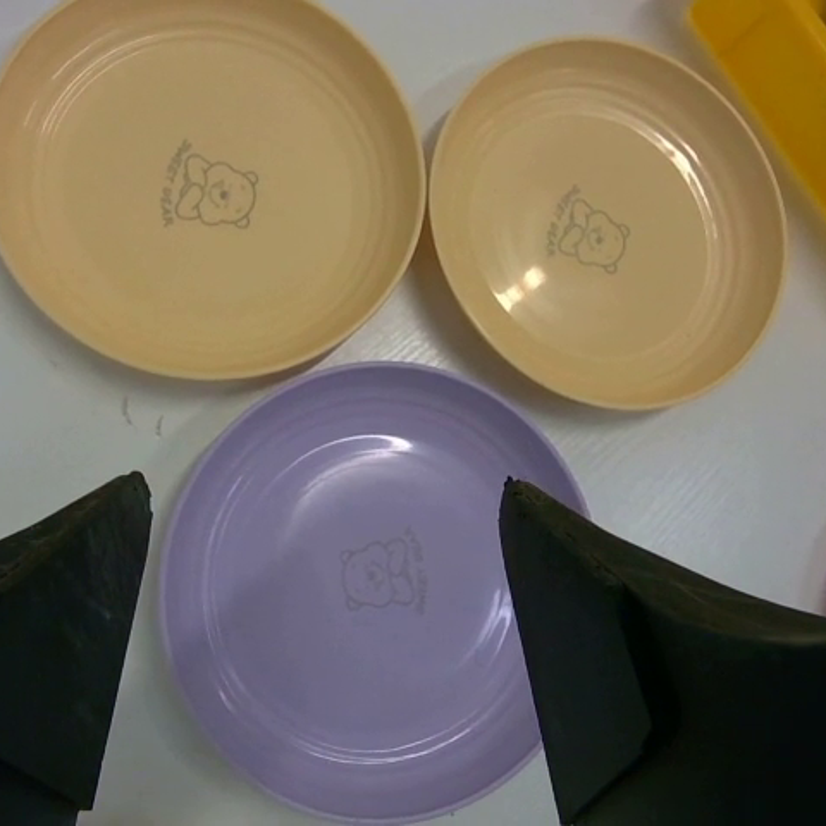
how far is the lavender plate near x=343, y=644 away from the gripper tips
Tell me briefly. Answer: 183 mm, roughly.
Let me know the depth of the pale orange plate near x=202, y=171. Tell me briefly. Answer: I'd say 324 mm.
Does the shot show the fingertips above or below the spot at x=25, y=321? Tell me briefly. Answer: The fingertips appear below the spot at x=25, y=321 in the shot.
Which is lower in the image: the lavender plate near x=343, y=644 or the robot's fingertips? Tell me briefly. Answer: In the image, the lavender plate near x=343, y=644 appears lower than the robot's fingertips.
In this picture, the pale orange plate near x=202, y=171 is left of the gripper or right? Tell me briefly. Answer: My answer: left.
